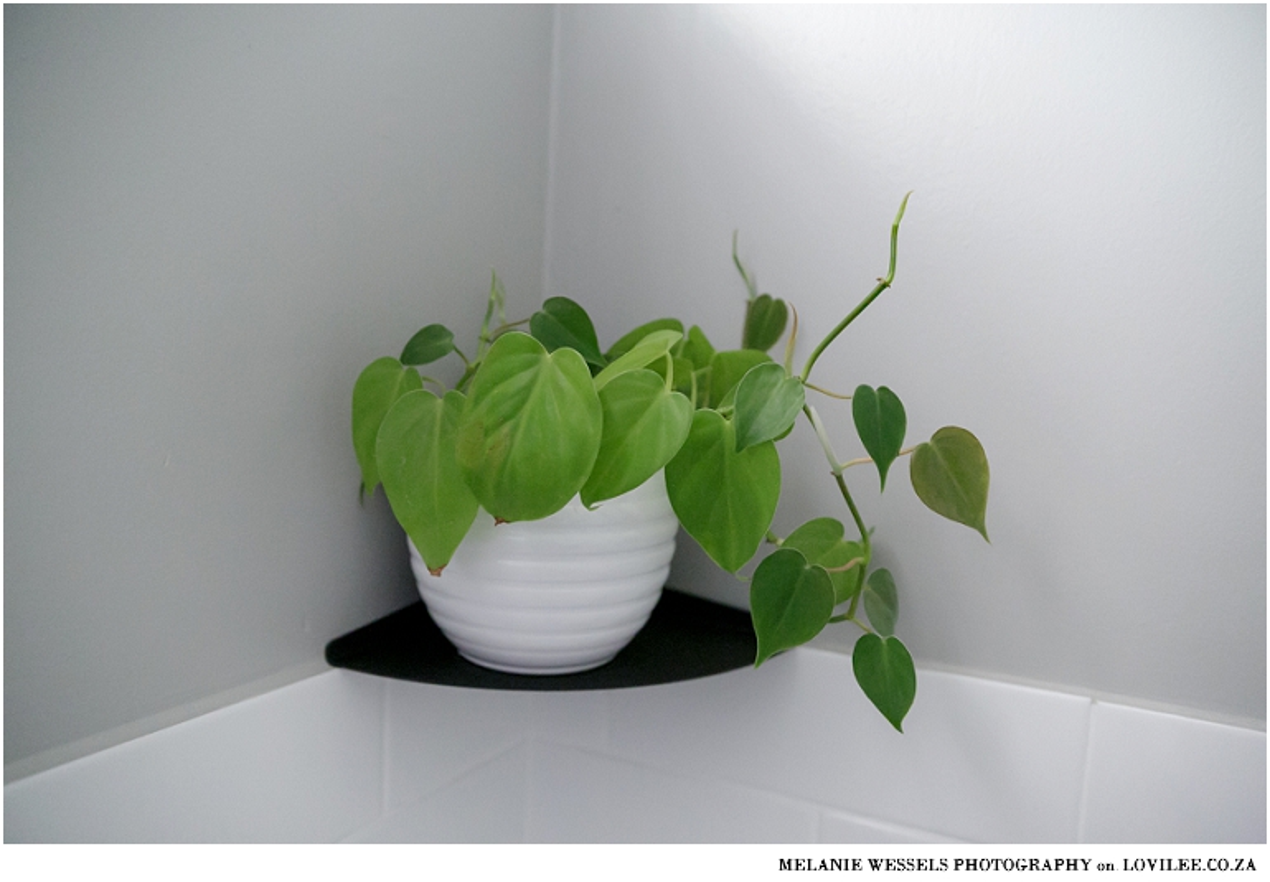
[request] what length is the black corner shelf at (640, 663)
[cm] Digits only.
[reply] 28.0
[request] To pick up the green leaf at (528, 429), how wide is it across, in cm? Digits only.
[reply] 8.9
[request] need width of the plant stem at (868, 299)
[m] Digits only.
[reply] 0.004
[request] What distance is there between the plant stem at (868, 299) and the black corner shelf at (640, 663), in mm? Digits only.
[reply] 283
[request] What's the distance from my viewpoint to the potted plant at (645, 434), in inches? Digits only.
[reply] 22.6
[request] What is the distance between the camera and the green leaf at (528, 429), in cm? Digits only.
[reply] 56.2
